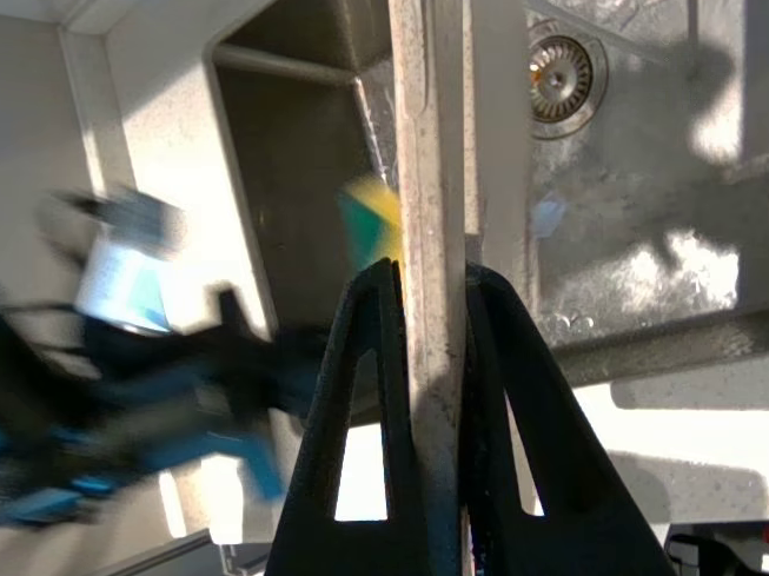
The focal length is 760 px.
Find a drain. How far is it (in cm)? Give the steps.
Pixel: (569, 64)
Edge pixels: (568, 34), (568, 133)
Size in pixels = 133 - 34 = 99 px
True size ≈ 9.5 cm
Distance from the camera = focal length * true size / size in pixels = 760 * 9.5 / 99 = 72.9 cm
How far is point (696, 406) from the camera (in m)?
0.486
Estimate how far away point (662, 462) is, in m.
0.504
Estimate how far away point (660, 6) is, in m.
0.658
